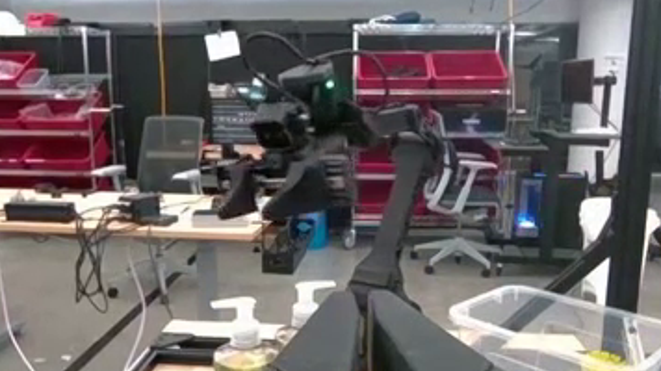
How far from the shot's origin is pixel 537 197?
433.9 cm

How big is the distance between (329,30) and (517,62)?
1.588m

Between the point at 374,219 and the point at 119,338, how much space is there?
2311mm

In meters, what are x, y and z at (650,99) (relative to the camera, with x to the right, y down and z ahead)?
(0.441, -0.118, 0.847)

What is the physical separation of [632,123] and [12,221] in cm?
215.0

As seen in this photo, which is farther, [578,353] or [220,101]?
[220,101]

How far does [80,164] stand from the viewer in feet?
15.106

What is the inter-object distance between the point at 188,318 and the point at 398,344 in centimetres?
336.5

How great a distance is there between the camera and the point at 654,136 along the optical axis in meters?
0.861

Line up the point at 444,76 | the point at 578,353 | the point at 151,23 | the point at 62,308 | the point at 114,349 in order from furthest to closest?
the point at 151,23
the point at 444,76
the point at 62,308
the point at 114,349
the point at 578,353

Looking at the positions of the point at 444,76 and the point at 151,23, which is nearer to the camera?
the point at 444,76

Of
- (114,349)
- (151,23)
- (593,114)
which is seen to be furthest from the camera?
(151,23)

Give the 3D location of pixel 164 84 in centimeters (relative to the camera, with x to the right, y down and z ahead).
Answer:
(-136.7, -82.4, 494.0)

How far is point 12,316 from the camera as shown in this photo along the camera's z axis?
10.758 feet

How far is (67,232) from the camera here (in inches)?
86.42

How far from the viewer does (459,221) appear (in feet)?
14.868

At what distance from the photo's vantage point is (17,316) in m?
3.280

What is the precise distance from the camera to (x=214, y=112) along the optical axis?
4.916 meters

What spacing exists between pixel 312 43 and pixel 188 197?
9.125ft

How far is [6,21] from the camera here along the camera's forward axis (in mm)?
4759

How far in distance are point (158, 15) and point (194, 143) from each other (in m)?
2.313

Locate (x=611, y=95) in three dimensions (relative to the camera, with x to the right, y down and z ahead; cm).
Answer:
(188.6, -59.9, 412.2)

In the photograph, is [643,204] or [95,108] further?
[95,108]
